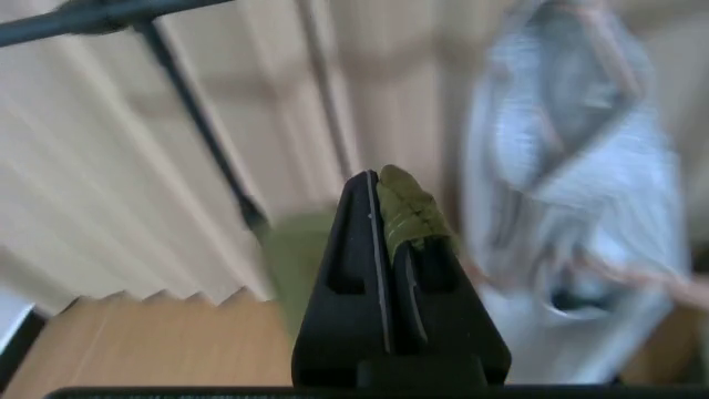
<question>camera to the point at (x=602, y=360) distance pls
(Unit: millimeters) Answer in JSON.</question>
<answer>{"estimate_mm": 348}</answer>
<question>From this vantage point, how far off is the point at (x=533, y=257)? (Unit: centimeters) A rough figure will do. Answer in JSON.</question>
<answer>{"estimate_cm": 40}</answer>
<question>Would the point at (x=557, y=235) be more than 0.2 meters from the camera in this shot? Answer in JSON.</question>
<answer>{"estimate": true}</answer>
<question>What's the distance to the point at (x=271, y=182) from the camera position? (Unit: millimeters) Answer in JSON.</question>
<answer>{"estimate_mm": 876}</answer>
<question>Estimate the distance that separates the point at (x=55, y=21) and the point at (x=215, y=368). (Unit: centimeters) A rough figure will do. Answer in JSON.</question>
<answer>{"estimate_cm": 122}</answer>
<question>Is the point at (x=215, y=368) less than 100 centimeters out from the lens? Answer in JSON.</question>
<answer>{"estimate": false}</answer>
